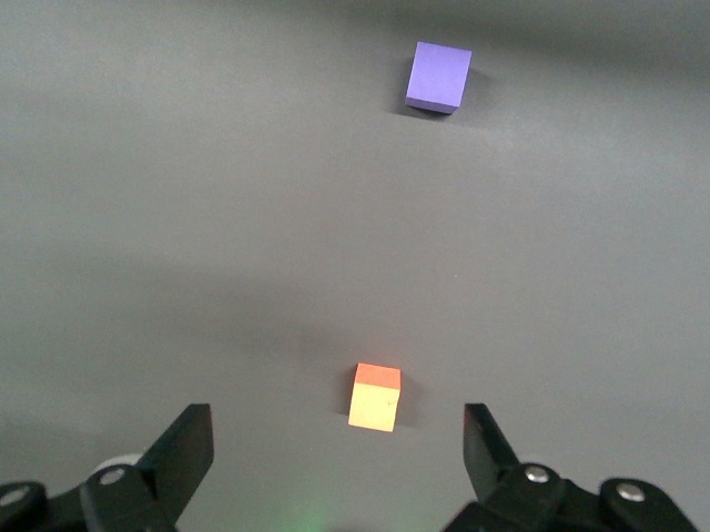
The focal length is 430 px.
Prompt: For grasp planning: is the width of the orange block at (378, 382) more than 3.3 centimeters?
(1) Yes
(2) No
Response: (1)

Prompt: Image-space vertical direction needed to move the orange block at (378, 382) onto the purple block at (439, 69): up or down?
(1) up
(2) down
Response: (1)

